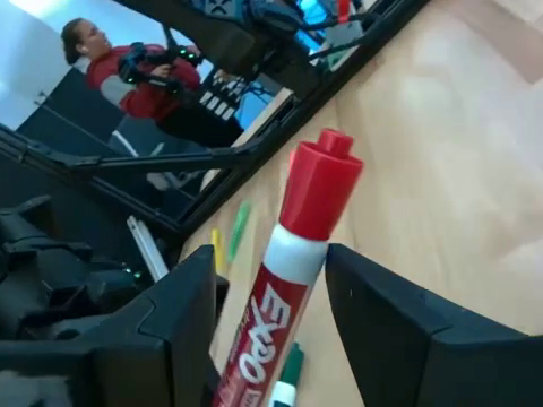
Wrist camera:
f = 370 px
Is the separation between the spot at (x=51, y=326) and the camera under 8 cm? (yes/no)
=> No.
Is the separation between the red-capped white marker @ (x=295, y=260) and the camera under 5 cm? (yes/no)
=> No.
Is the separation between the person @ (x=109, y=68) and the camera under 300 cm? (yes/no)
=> Yes.
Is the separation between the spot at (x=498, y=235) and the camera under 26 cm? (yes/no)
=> Yes.
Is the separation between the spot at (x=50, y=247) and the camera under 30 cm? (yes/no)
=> Yes.
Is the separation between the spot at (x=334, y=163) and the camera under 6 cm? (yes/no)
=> No.
